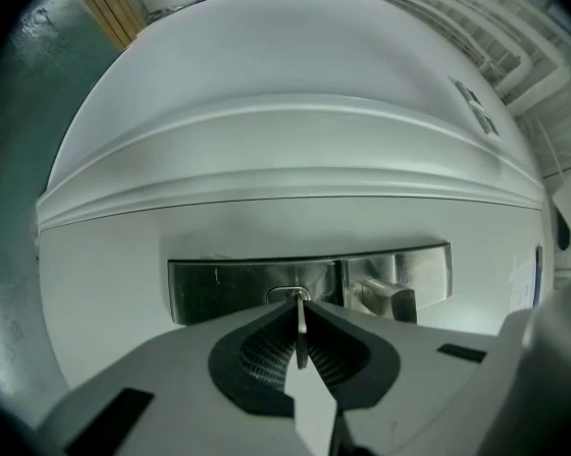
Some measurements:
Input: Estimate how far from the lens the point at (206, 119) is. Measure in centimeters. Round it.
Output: 14 centimeters
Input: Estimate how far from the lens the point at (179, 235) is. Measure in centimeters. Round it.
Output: 14 centimeters
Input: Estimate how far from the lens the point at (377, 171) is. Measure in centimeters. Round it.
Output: 14 centimeters
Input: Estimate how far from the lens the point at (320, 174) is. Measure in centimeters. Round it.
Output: 14 centimeters
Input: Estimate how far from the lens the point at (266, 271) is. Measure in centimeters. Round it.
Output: 12 centimeters
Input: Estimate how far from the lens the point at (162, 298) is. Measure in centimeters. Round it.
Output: 13 centimeters
